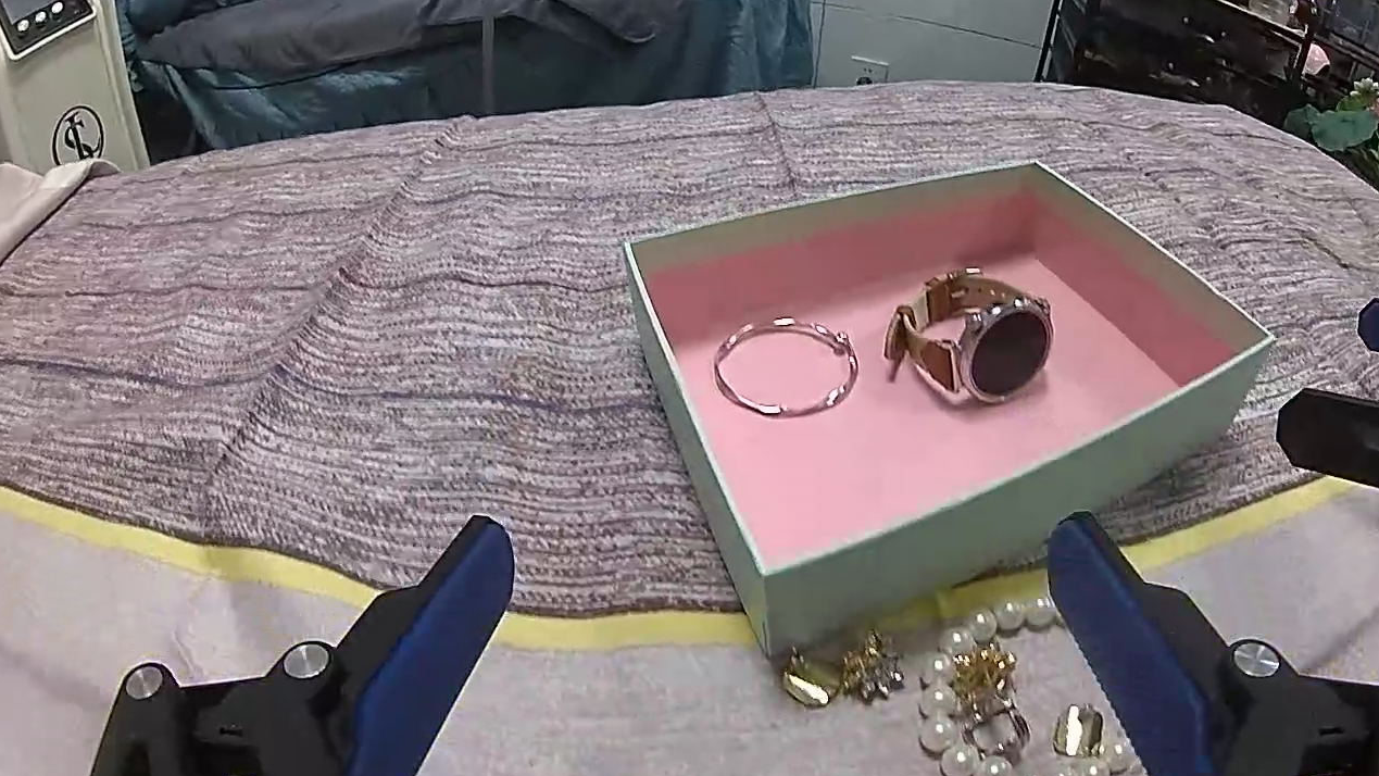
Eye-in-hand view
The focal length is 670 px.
Does the tan-strapped watch have a width larger than 0.1 m?
No
What's the distance from my viewpoint to the tan-strapped watch? A rough figure will do. Tell me briefly.
Estimated at 0.23 m.
Give an estimate of the distance between the tan-strapped watch seen at (1004,343) and the pale green box seen at (823,593). A rough figure will do. Tell me briefly.
roughly 0.12 m
How far away from the viewer does the pale green box sit? A rough figure will do. Tell me briefly.
Roughly 0.15 m from the viewpoint.
